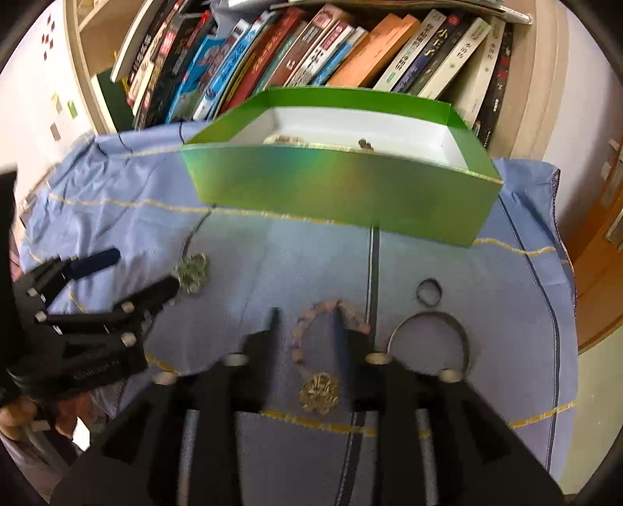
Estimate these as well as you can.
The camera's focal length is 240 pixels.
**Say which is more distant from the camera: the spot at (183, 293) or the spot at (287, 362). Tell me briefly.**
The spot at (183, 293) is further away.

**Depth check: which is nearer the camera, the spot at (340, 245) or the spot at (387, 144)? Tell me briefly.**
The spot at (340, 245) is the nearer one.

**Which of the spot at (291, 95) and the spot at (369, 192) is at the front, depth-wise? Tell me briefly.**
It looks like the spot at (369, 192) is nearer.

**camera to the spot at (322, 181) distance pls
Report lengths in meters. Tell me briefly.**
The spot at (322, 181) sits about 0.177 metres away.

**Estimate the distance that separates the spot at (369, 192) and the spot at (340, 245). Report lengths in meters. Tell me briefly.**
They're about 0.049 metres apart.

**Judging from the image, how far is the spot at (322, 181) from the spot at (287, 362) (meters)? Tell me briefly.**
Around 0.131 metres.

